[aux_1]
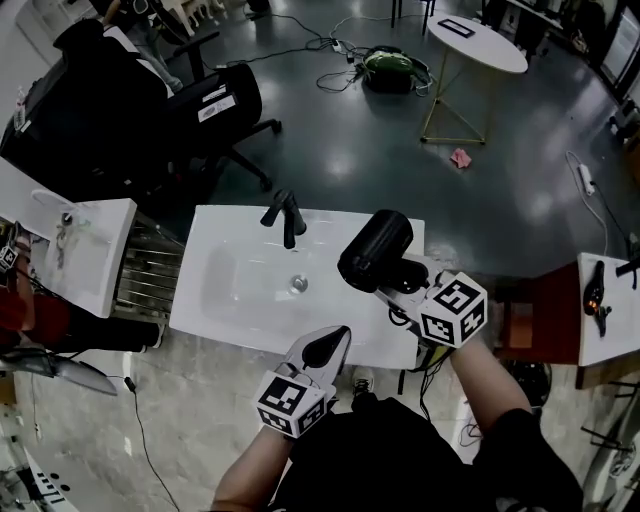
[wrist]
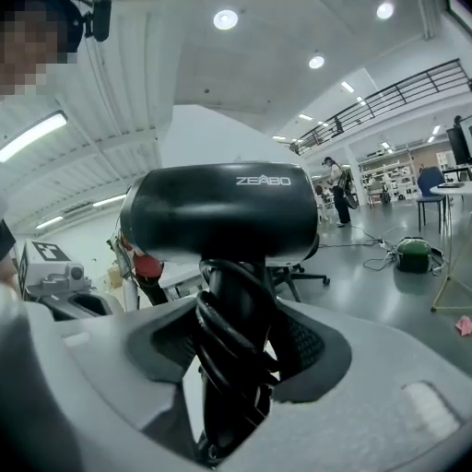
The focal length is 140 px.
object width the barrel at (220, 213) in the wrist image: 2.5 in
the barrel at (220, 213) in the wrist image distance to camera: 3.3 in
